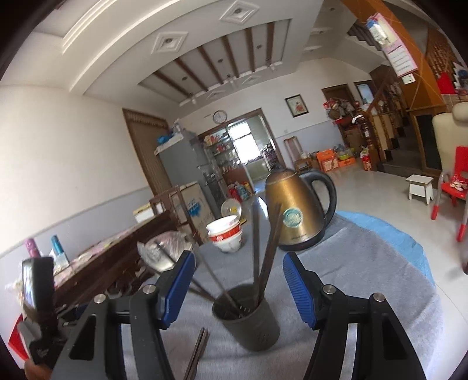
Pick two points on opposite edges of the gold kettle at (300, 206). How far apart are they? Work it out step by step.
Actual size ≈ 19.9 cm
Edge pixels: (300, 174), (300, 250)
Size in pixels = 250 − 174 = 76 px
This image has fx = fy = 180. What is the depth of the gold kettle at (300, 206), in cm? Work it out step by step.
Depth = focal length × actual size ÷ size in pixels = 180 × 19.9 ÷ 76 = 47.1 cm
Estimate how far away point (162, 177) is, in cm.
290.5
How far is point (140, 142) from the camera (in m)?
2.536
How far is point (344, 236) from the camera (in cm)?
40.5
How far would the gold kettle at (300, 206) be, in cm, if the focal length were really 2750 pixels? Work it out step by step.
Depth = focal length × actual size ÷ size in pixels = 2750 × 19.9 ÷ 76 = 720.1 cm
